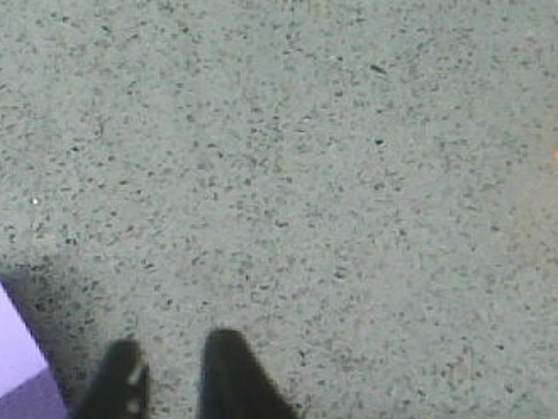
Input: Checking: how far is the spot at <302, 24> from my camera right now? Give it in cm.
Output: About 32.9 cm from the camera.
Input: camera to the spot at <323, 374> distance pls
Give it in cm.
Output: Approximately 25.8 cm.
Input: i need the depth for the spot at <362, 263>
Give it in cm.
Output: It's 27.8 cm away.
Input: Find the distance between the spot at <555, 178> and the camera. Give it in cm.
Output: About 30.2 cm.
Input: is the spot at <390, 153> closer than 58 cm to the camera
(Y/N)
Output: Y
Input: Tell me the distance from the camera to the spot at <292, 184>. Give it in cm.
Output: The camera is 29.1 cm from the spot at <292, 184>.
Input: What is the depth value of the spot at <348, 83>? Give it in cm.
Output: Estimated at 31.5 cm.
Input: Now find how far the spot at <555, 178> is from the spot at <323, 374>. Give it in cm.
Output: Around 11.0 cm.
